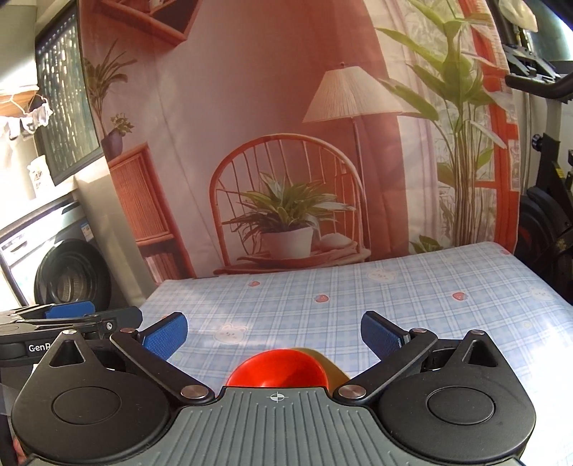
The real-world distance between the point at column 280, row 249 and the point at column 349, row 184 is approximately twenty-six centimetres.
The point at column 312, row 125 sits fifty-eight centimetres from the camera.
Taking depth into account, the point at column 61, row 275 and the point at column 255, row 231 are one hundred fourteen centimetres apart.
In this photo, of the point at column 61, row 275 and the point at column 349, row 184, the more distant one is the point at column 61, row 275.
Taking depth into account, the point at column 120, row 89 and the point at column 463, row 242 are one hundred twelve centimetres apart.
